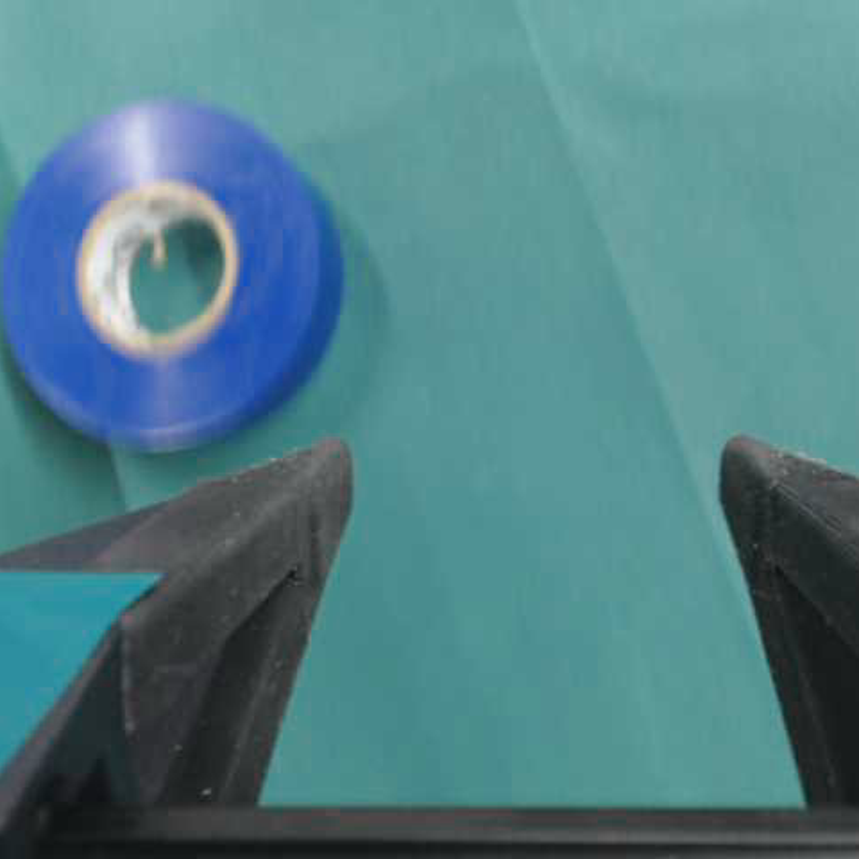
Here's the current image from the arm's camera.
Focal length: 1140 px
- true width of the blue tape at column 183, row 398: 3.0 in.
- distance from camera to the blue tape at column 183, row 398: 9.8 in.
